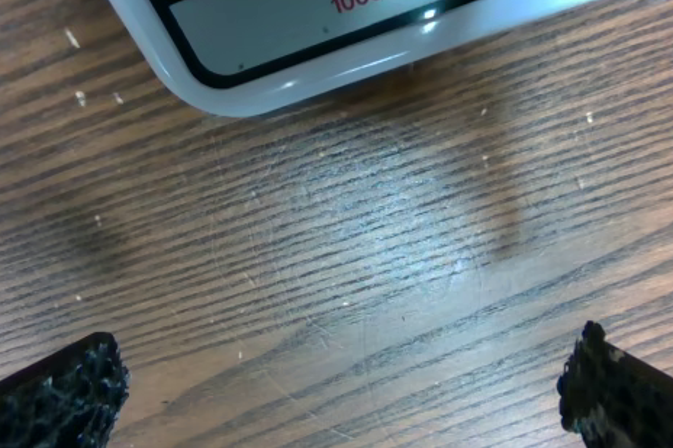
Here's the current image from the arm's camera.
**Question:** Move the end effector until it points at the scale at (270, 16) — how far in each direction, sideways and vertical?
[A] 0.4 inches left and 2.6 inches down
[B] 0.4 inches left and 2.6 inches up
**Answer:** [B]

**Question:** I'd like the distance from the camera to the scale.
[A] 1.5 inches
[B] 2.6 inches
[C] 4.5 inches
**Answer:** [B]

